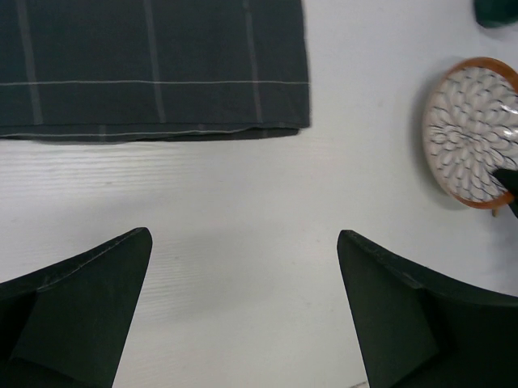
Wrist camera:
Query: Tapping the plate at x=470, y=124 on its left edge sends it which way, away from the centre or toward the centre of the image?
[A] toward the centre
[B] away from the centre
Result: B
Query: Where would you grab the cloth at x=110, y=70, its right or left side, to pull it out toward the nearest side edge of the image?
[A] left
[B] right
Result: A
Query: Is a rightward sweep from the image centre the one that risks meeting the plate at x=470, y=124?
[A] yes
[B] no
Result: A
